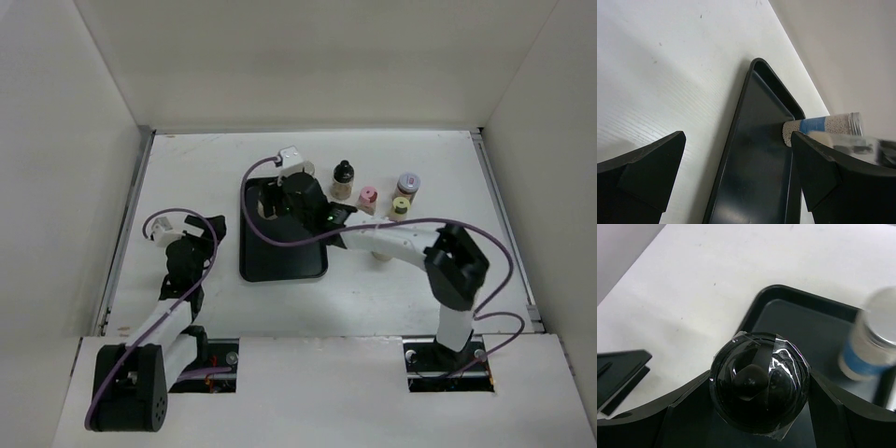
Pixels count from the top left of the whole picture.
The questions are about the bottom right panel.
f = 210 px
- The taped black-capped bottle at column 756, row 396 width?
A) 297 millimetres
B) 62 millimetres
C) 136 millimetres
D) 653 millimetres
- B) 62 millimetres
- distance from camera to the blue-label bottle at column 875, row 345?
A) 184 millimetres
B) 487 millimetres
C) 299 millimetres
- A) 184 millimetres
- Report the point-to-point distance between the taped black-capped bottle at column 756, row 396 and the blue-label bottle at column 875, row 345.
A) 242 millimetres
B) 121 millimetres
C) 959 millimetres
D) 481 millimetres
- B) 121 millimetres
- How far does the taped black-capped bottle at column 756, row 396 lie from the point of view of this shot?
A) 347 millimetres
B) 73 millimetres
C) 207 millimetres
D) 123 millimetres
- D) 123 millimetres
